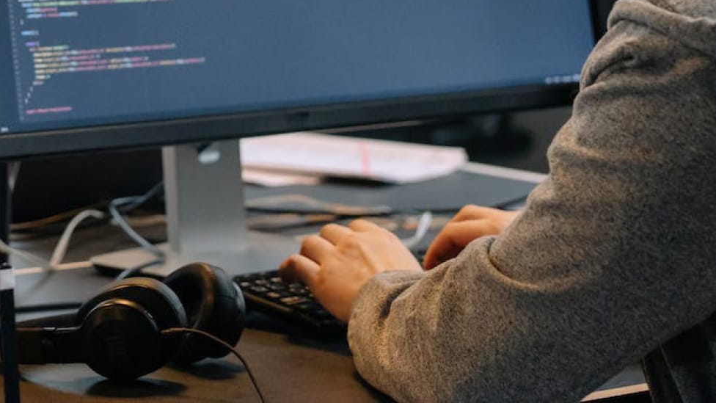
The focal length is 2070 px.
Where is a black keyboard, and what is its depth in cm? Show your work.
Pixel: (288, 299)
Opposite edges: (243, 294), (425, 256)
Size in the image = sqrt((425 - 243)^2 + (294 - 256)^2) = 186 px
Physical size: about 15.4 cm
Depth = focal length * physical size / size in the image = 2070 * 15.4 / 186 = 171.4 cm
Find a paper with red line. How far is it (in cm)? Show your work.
Pixel: (347, 159)
Opposite edges: (243, 154), (464, 161)
Size in the image = sqrt((464 - 243)^2 + (161 - 154)^2) = 221 px
Physical size: about 27.2 cm
Depth = focal length * physical size / size in the image = 2070 * 27.2 / 221 = 254.8 cm
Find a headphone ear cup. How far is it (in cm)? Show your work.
Pixel: (130, 328)
Opposite edges: (87, 365), (172, 291)
Size in the image = sqrt((172 - 87)^2 + (365 - 291)^2) = 113 px
Physical size: about 8.4 cm
Depth = focal length * physical size / size in the image = 2070 * 8.4 / 113 = 153.9 cm
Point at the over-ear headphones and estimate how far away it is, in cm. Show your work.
Pixel: (140, 324)
Opposite edges: (18, 350), (243, 301)
Size in the image = sqrt((243 - 18)^2 + (350 - 301)^2) = 230 px
Physical size: about 17.5 cm
Depth = focal length * physical size / size in the image = 2070 * 17.5 / 230 = 157.5 cm
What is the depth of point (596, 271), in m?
1.404
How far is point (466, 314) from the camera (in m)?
1.460
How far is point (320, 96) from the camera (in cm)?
191.8
